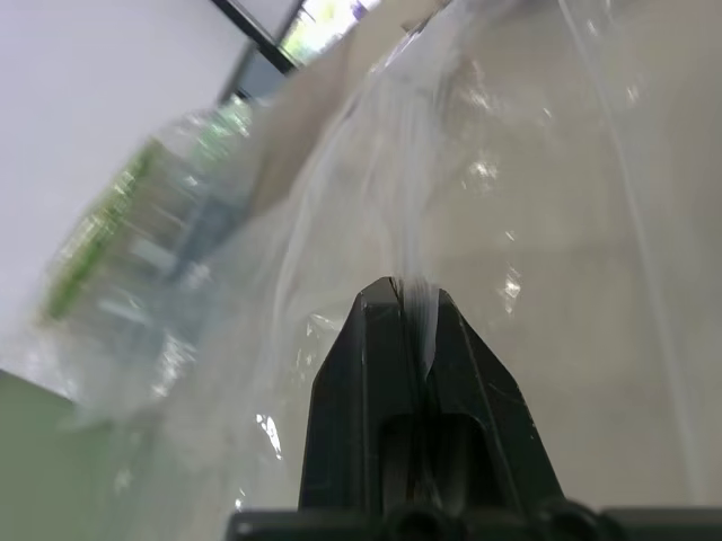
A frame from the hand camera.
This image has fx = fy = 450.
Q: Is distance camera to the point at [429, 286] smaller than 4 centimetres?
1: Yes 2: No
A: 2
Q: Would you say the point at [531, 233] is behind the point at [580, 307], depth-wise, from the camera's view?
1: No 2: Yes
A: 2
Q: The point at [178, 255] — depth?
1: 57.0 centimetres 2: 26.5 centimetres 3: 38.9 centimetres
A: 3
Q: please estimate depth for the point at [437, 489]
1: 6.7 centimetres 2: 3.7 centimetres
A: 1
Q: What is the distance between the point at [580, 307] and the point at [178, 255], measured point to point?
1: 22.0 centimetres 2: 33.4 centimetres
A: 2
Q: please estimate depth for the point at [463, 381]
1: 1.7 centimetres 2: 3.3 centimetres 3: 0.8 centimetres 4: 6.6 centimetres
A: 4
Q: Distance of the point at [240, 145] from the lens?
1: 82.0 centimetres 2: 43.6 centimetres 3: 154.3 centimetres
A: 2
